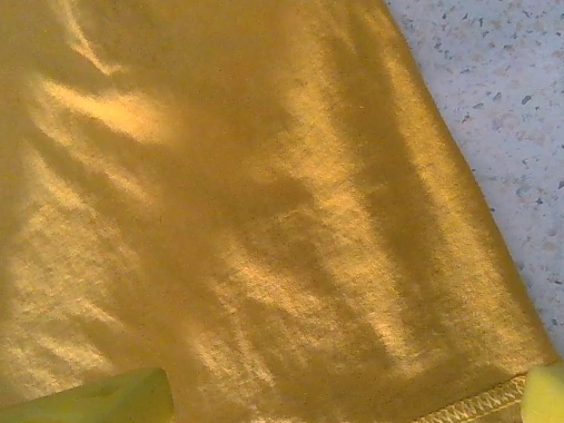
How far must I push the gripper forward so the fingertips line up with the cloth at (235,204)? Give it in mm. 82 millimetres
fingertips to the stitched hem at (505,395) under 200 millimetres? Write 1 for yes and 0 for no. 1
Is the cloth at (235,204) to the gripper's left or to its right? left
